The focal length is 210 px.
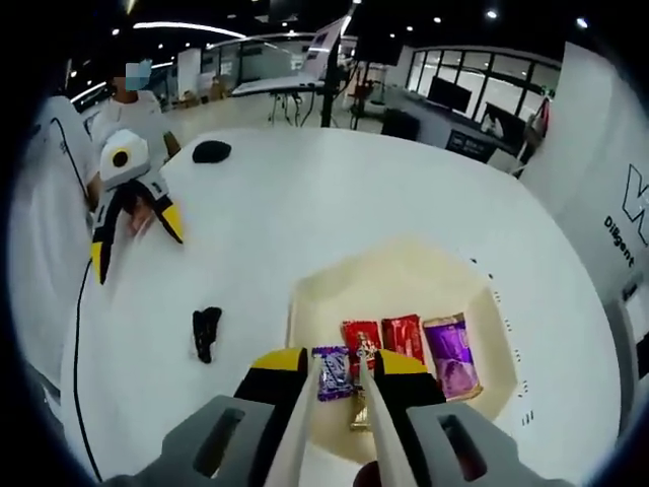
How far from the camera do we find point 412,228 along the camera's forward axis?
0.932 ft

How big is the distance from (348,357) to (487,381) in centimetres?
14.1

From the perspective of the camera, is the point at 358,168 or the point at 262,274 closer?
the point at 262,274

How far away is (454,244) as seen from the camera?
276 mm

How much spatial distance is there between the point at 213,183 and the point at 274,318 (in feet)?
0.87

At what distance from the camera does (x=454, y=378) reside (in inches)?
5.30

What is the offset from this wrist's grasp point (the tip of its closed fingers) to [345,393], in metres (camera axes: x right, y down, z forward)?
(-0.005, 0.047, 0.007)

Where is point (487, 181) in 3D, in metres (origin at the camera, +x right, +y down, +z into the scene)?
(0.442, -0.214, 0.494)

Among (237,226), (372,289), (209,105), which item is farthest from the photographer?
(209,105)

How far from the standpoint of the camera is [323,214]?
0.913 feet

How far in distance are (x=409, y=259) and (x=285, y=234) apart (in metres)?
0.14

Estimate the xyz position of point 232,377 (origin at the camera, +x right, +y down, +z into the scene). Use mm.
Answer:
(-84, 100, 137)

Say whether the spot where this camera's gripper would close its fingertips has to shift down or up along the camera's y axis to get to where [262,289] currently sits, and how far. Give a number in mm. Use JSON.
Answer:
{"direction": "up", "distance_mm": 21}

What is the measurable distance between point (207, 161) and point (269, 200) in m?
0.21

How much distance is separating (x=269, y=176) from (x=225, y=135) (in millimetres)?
308

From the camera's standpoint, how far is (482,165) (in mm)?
588

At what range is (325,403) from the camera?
0.13m

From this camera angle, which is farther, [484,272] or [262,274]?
[484,272]

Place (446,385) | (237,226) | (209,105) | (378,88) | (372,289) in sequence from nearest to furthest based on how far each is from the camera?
1. (446,385)
2. (372,289)
3. (237,226)
4. (378,88)
5. (209,105)

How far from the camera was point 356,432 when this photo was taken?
0.383ft

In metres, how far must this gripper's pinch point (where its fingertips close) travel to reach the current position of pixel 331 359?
0.04

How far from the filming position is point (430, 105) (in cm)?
195.2

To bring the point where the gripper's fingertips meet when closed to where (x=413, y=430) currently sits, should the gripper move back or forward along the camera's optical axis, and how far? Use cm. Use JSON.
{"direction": "back", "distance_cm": 8.1}

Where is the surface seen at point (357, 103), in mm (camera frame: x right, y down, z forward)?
(360, -2677, 3147)

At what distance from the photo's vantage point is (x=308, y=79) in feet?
1.59

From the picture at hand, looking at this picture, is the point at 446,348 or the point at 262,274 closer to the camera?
the point at 446,348

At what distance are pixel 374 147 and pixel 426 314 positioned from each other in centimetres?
42.8
